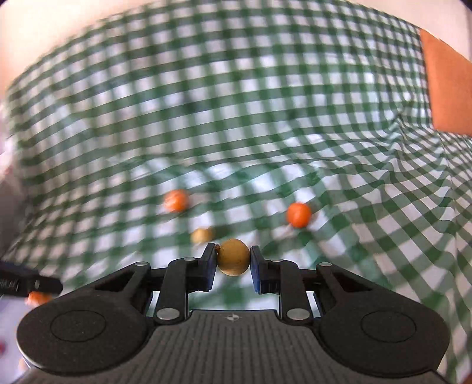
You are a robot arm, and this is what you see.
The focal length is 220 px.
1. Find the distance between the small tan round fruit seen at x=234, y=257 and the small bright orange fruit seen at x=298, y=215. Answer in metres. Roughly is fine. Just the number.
0.21
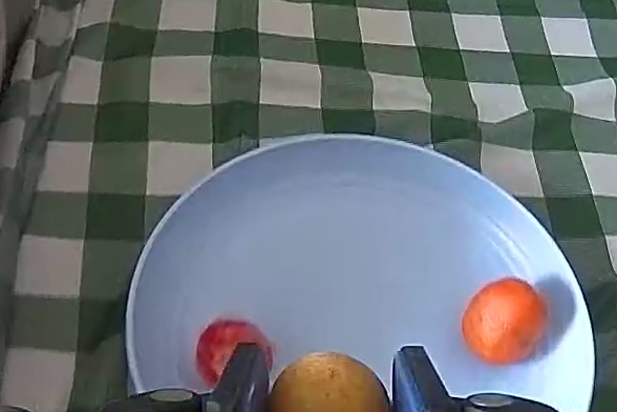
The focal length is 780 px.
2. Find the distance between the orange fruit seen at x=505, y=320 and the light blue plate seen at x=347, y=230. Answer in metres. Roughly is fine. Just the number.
0.09
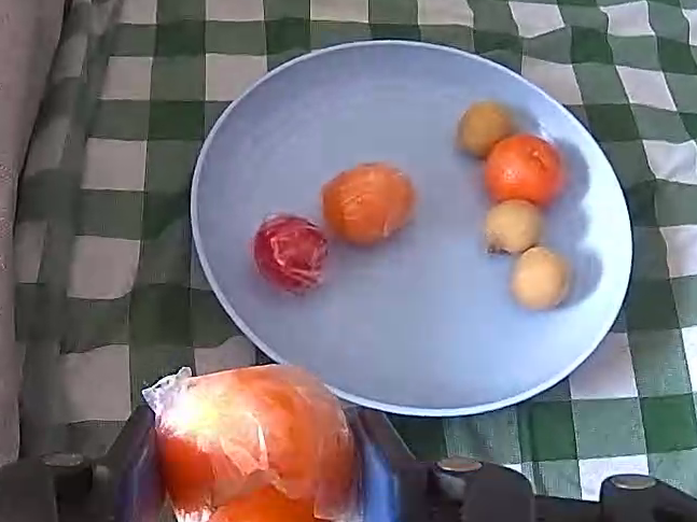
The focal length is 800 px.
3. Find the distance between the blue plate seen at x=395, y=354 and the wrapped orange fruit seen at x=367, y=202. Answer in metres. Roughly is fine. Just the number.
0.07
